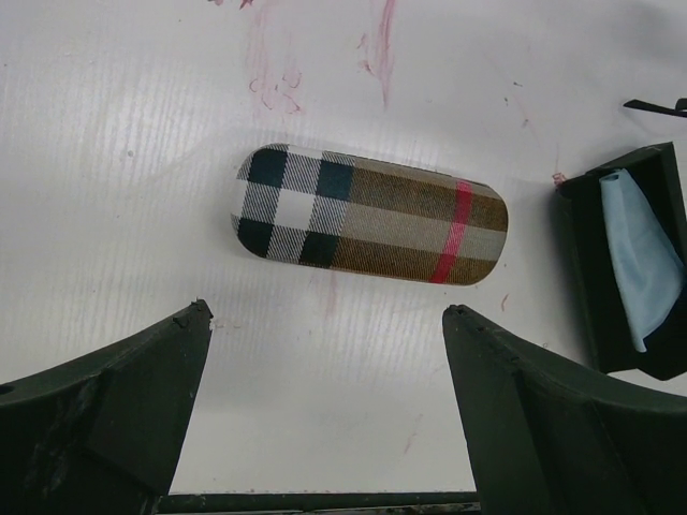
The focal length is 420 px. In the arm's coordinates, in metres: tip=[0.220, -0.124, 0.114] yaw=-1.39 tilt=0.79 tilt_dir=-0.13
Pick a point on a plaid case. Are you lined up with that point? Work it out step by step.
Plaid case: at (370, 215)
Spot straight below the gripper: (284, 273)
Error right in the picture ≈ 0.040 m
Error up in the picture ≈ 0.034 m
Picture right, in the arm's axes = (cos(yaw), sin(yaw)) = (cos(-1.39), sin(-1.39)) = (0.180, -0.984)
Picture up, in the arm's axes = (-sin(yaw), cos(yaw)) = (0.984, 0.180)
Move = error right * picture right + error up * picture up = 0.040 * (0.180, -0.984) + 0.034 * (0.984, 0.180) = (0.041, -0.033) m
New position = tip + move = (0.220, -0.124) + (0.041, -0.033) = (0.261, -0.157) m
Length of the move = sqrt(0.041^2 + (-0.033)^2) = 0.053 m
Lined up (within 0.02 m)? 0.053 >= 0.02, so no
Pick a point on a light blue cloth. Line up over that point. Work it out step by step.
Light blue cloth: at (641, 258)
Spot straight below the gripper: (284, 273)
Error right in the picture ≈ 0.262 m
Error up in the picture ≈ 0.000 m
Picture right, in the arm's axes = (cos(yaw), sin(yaw)) = (cos(-1.39), sin(-1.39)) = (0.180, -0.984)
Picture up, in the arm's axes = (-sin(yaw), cos(yaw)) = (0.984, 0.180)
Move = error right * picture right + error up * picture up = 0.262 * (0.180, -0.984) + 0.000 * (0.984, 0.180) = (0.047, -0.258) m
New position = tip + move = (0.220, -0.124) + (0.047, -0.258) = (0.267, -0.382) m
Length of the move = sqrt(0.047^2 + (-0.258)^2) = 0.262 m
Lined up to begin with (within 0.02 m)? 0.262 >= 0.02, so no
